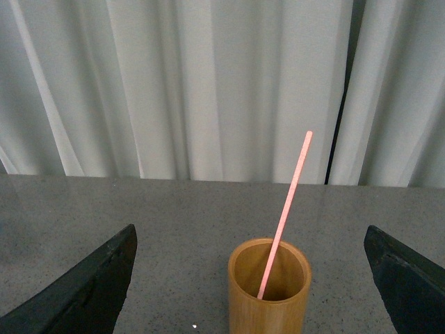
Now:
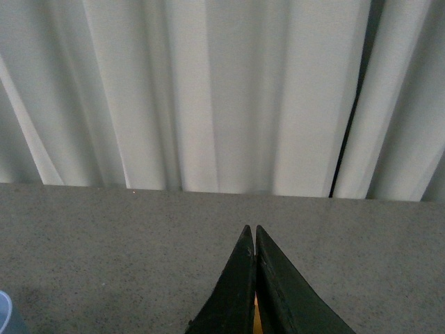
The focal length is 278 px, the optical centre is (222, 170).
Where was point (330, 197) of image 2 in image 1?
[325, 184]
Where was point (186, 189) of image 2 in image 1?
[194, 178]
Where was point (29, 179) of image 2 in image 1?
[53, 172]
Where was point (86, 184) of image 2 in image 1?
[104, 174]
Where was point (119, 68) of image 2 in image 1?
[137, 68]
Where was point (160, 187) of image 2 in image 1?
[170, 177]
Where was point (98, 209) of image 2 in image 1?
[116, 194]
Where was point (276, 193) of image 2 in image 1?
[275, 180]
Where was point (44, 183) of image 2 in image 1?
[66, 174]
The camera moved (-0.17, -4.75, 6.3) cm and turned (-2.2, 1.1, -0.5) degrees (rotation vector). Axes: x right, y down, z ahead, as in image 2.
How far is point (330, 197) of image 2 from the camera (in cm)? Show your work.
In image 1: (325, 184)
Lens distortion: small
Corrected for the turn = (325, 184) rotated by (2.2, -1.1, 0.5) degrees = (319, 174)
Shift in y = 174 - 197 = -23 px
Pixels from centre = 174 - 170 = 4 px
Depth = (focal length * move down - pixels from centre * move ahead) / shift = (278 * (-4.75) - 4 * 6.3) / (-23) = (-1320.5 - 25.2) / (-23) = -1345.7 / (-23) = 58.5 cm
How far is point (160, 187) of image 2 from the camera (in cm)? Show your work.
In image 1: (170, 177)
Lens distortion: small
Corrected for the turn = (170, 177) rotated by (2.2, -1.1, 0.5) degrees = (164, 166)
Shift in y = 166 - 187 = -21 px
Pixels from centre = 166 - 170 = -4 px
Depth = (focal length * move down - pixels from centre * move ahead) / shift = (278 * (-4.75) - (-4) * 6.3) / (-21) = (-1320.5 - (-25.2)) / (-21) = -1295.3 / (-21) = 61.7 cm
